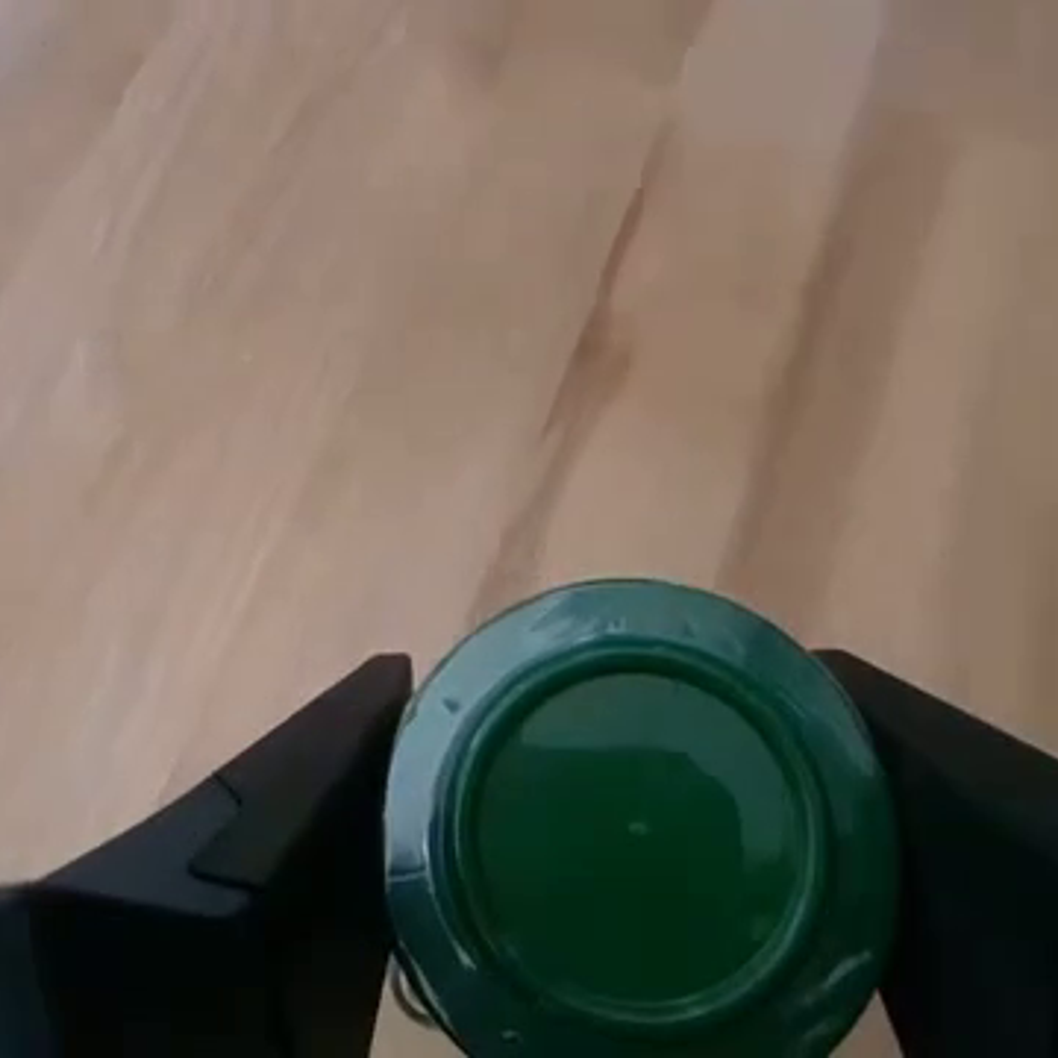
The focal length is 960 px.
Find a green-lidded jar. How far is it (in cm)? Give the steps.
Pixel: (639, 809)
Endpoints: (386, 818), (891, 818)
Apparent size = 891 − 386 = 505 px
True size ≈ 4.2 cm
Distance = focal length × true size ÷ apparent size = 960 × 4.2 ÷ 505 = 8.0 cm
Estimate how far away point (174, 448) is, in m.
0.220
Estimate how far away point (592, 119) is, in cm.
25.0
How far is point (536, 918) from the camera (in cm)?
7.4
